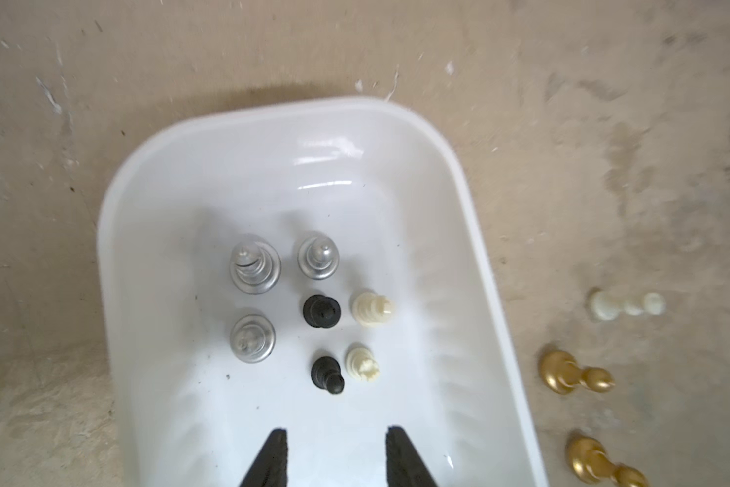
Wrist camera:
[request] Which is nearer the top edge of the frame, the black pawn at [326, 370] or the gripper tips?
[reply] the black pawn at [326, 370]
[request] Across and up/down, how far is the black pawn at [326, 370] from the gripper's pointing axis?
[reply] 0.8 cm to the left, 4.7 cm down
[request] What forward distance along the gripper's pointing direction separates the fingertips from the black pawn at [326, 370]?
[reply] 7.6 cm
